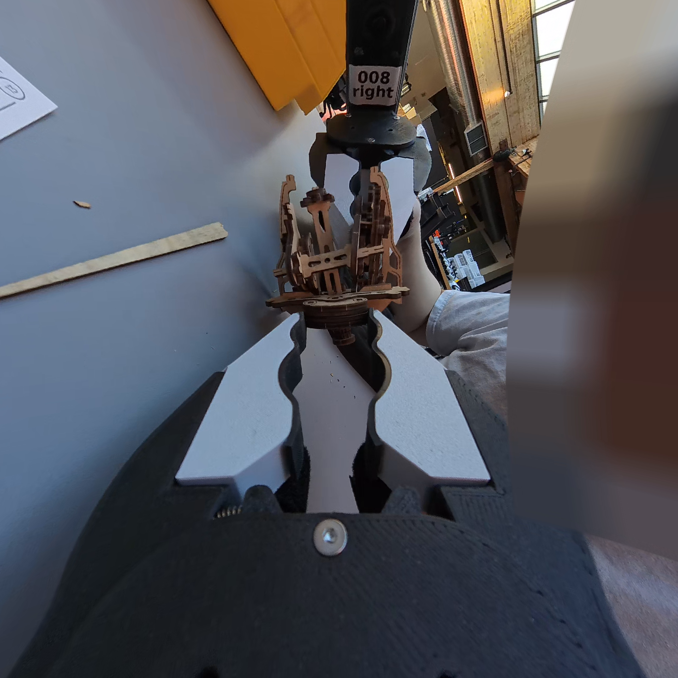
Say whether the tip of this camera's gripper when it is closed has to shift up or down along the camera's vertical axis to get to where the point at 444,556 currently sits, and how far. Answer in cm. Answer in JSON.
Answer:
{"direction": "down", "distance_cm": 5.1}

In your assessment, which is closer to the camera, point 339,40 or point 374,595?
point 374,595

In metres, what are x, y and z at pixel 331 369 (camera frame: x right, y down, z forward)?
(-0.006, 0.024, 0.220)

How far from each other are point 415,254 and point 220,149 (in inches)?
9.98

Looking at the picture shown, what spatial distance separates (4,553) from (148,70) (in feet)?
0.703

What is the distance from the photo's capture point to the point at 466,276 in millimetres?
4428

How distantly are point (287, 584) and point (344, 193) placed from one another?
0.664 ft

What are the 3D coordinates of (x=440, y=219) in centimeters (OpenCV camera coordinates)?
(87.8, -102.7, 245.1)

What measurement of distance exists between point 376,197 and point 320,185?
0.234ft

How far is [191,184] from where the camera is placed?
15.3 cm

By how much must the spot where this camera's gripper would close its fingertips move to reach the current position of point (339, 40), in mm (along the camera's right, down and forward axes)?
(1, -247, 96)

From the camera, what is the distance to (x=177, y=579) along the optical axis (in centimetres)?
4.5

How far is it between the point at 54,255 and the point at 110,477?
0.070m

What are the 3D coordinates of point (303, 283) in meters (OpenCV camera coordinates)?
(-0.017, -0.027, 0.141)

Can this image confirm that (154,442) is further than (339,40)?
No

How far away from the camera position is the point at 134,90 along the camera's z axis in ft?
0.459

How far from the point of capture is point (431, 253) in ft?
9.607

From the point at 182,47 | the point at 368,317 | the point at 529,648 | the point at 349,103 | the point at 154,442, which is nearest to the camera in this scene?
the point at 529,648

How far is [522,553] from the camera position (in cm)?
5.1

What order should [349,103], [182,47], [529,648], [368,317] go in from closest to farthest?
[529,648], [368,317], [182,47], [349,103]

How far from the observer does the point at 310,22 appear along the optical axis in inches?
9.61

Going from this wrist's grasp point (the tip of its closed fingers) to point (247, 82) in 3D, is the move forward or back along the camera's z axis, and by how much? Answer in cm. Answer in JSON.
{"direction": "forward", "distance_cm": 11.2}

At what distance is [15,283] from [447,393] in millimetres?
125

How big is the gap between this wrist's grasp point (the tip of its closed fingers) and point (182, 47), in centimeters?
21.1

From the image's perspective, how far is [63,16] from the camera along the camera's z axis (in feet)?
0.392

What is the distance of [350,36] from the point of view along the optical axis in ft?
0.624

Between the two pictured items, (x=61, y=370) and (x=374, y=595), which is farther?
(x=61, y=370)
